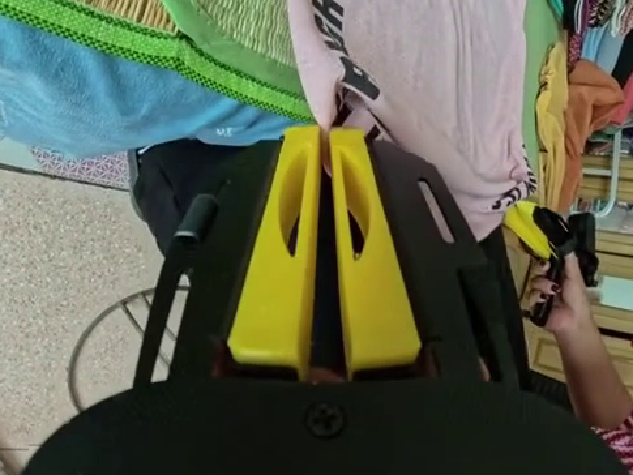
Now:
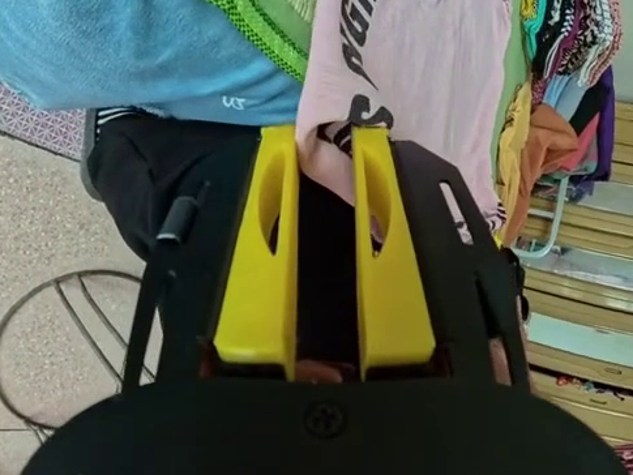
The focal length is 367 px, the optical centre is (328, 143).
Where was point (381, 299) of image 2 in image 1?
moved
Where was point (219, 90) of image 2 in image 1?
[204, 125]
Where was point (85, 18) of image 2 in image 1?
[72, 94]
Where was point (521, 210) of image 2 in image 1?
[573, 172]
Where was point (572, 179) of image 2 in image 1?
[625, 132]
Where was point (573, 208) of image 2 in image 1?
[632, 162]
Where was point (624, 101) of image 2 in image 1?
out of view
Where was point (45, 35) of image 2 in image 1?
[48, 110]
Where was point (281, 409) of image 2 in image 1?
on the gripper
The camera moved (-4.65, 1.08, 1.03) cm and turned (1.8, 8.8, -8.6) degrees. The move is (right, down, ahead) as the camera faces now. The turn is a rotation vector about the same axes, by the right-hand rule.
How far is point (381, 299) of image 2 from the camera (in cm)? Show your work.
In image 1: it moved, so can't triangulate
Estimated depth ≈ 7.0 cm
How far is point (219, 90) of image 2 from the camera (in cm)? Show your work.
In image 1: (204, 125)
Lens distortion: small
With the camera's turn undone = (204, 125) rotated by (-1.8, -8.8, 8.6) degrees = (141, 112)
Shift in x = 141 − 219 = -78 px
Pixels from centre = 141 − 328 = -187 px
Depth = (focal length × move right − pixels from centre × move ahead) / shift = (367 × (-4.65) − (-187) × 1.03) / (-78) = (-1706.55 − (-192.61)) / (-78) = -1513.94 / (-78) = 19.4 cm
